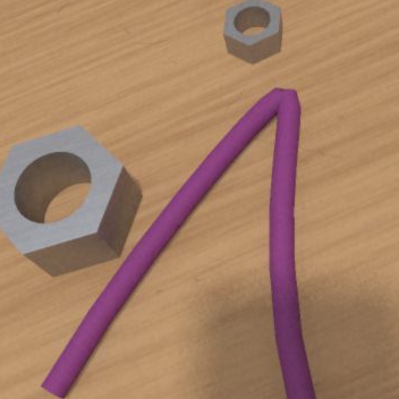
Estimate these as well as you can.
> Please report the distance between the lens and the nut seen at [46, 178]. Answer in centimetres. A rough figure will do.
16 cm
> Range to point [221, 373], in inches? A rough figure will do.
5 in
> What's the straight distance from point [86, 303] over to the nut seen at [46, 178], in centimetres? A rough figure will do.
4 cm
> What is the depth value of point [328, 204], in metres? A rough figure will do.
0.15 m
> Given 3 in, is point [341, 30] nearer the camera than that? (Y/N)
N
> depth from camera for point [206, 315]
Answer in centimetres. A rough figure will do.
14 cm
